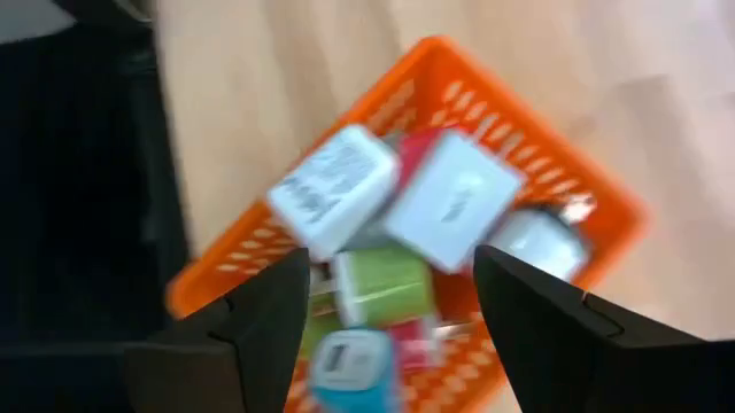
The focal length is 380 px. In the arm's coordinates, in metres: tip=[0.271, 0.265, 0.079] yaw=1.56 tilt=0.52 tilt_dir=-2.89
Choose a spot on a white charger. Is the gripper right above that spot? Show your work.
White charger: pixel (327, 196)
Spot straight below the gripper: (406, 264)
Gap right in the image ≈ -0.028 m
Gap up in the image ≈ 0.026 m
Image right, in the arm's axes = (cos(yaw), sin(yaw)) = (cos(1.56), sin(1.56)) = (0.011, 1.000)
Image up, in the arm's axes = (-sin(yaw), cos(yaw)) = (-1.000, 0.011)
Move = gap right × image right + gap up × image up = -0.028 × (0.011, 1.000) + 0.026 × (-1.000, 0.011) = (-0.026, -0.028) m
Target = tip + move = (0.271, 0.265) + (-0.026, -0.028) = (0.245, 0.237) m
Length of the move = √((-0.026)² + (-0.028)²) = 0.038 m
Lined up (within 0.02 m)? 0.038 ≥ 0.02, so no
